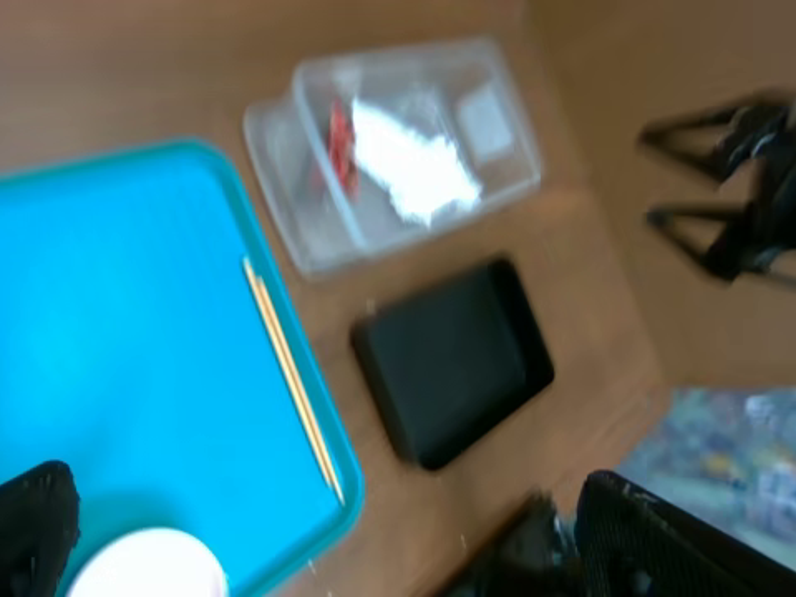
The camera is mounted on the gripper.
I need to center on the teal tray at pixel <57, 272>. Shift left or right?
left

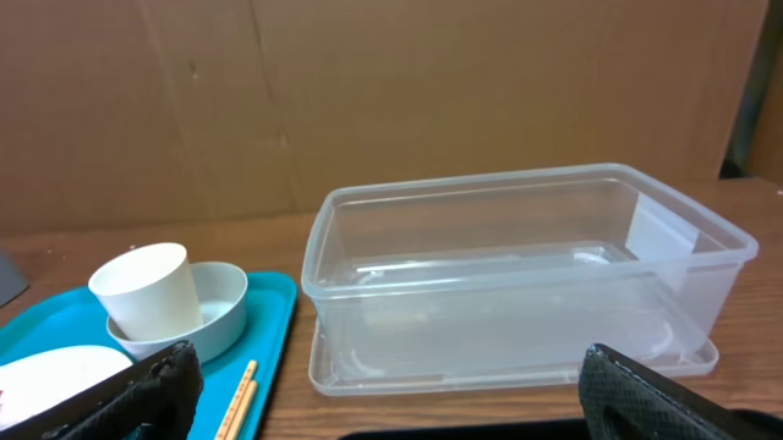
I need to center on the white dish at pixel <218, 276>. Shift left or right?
left

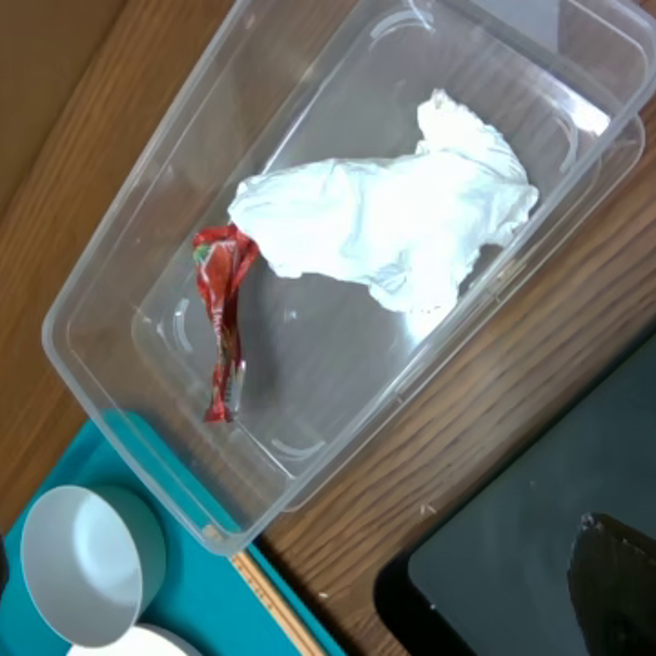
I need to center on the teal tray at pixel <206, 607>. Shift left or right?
left

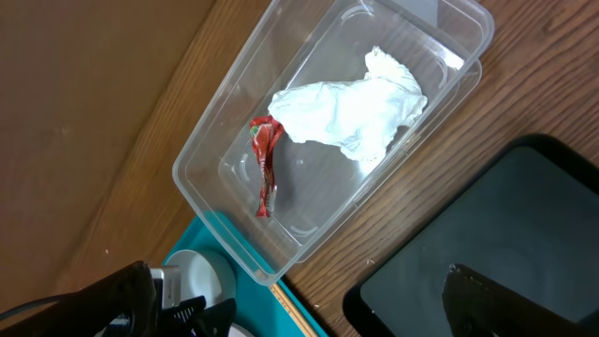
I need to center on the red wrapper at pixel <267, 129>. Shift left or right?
left

